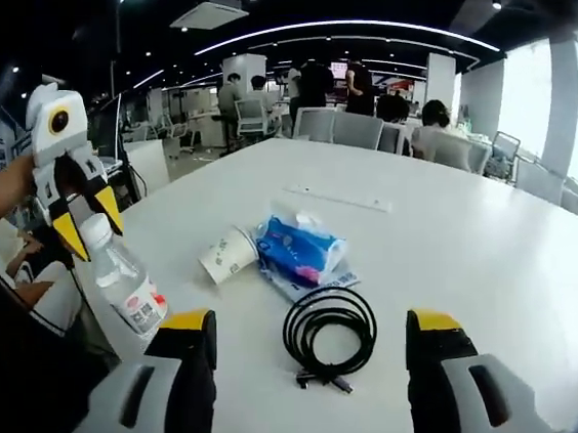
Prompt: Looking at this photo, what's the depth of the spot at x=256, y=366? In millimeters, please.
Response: 220 millimeters

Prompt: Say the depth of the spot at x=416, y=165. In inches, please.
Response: 33.8 inches

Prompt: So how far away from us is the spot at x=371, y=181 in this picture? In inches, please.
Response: 26.7 inches

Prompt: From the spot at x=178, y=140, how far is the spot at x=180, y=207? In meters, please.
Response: 4.256 meters

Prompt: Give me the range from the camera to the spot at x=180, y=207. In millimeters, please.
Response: 572 millimeters

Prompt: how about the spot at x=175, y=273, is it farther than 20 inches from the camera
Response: No

